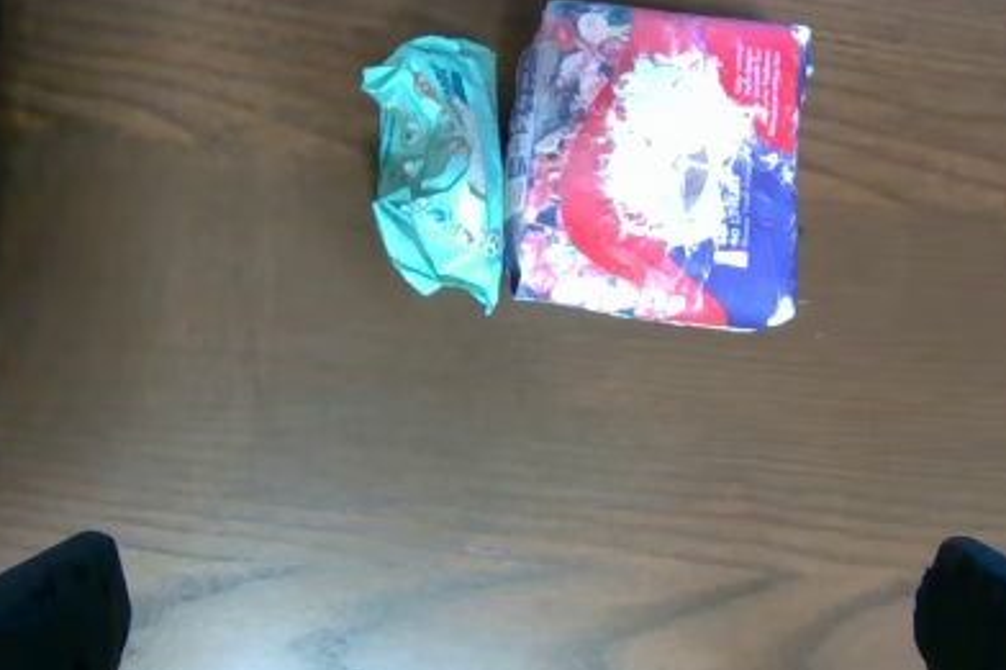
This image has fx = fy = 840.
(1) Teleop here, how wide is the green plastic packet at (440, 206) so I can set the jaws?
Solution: Something like 0.052 m.
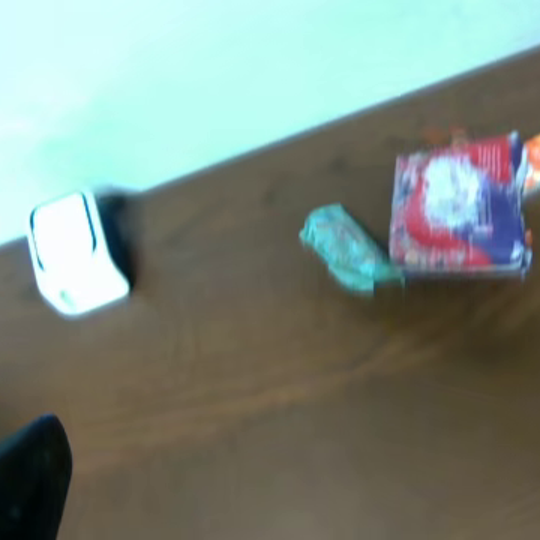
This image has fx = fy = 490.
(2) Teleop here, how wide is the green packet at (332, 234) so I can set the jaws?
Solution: Something like 0.054 m.
